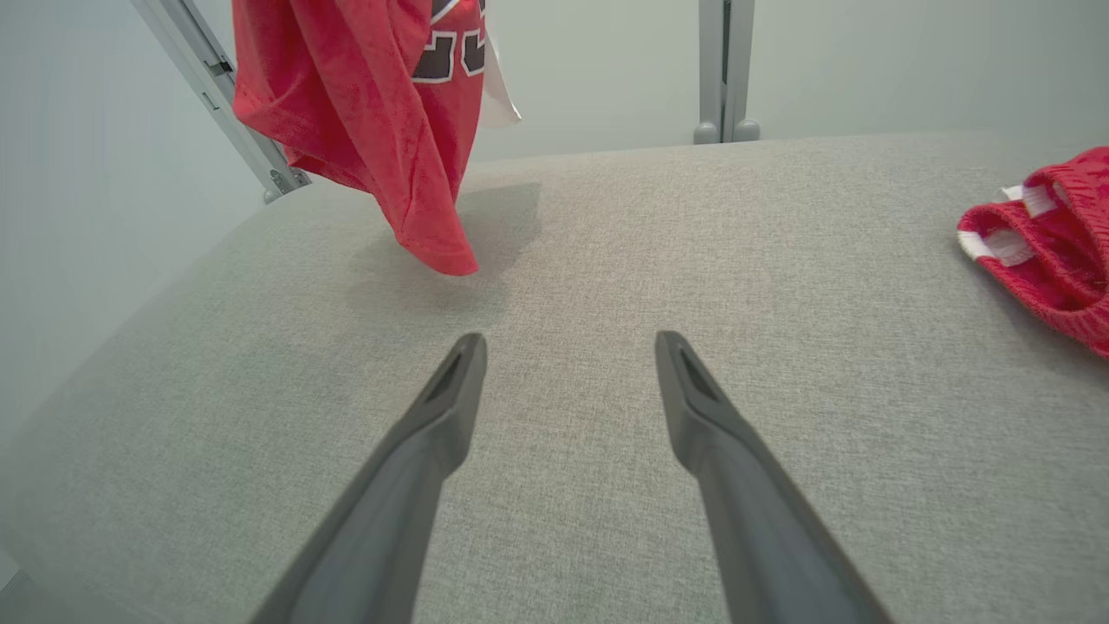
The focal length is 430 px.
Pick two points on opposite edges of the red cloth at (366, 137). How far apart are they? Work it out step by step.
Real size ≈ 11.2 cm
Edges: (270, 137), (473, 137)
Size in the image = 473 - 270 = 203 px
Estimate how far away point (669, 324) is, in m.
0.256
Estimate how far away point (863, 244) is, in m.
0.267
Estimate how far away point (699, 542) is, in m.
0.181
